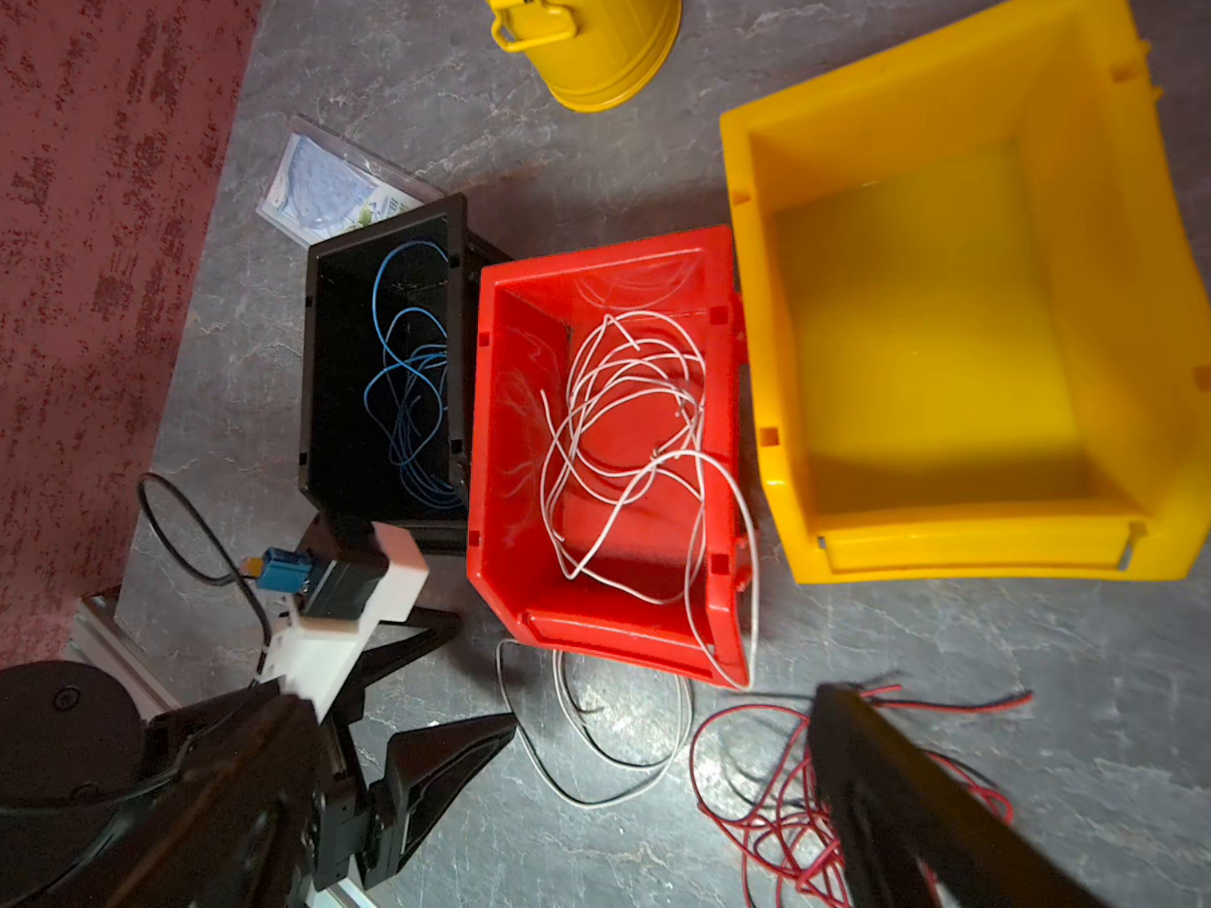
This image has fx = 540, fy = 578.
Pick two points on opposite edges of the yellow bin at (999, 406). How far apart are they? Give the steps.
Physical size ≈ 18.3 cm
Opposite edges: (893, 48), (1043, 575)
Size in the image = √((1043 − 893)² + (575 − 48)²) = 548 px
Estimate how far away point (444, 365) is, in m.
0.363
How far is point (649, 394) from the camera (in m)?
0.298
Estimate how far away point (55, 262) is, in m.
0.504
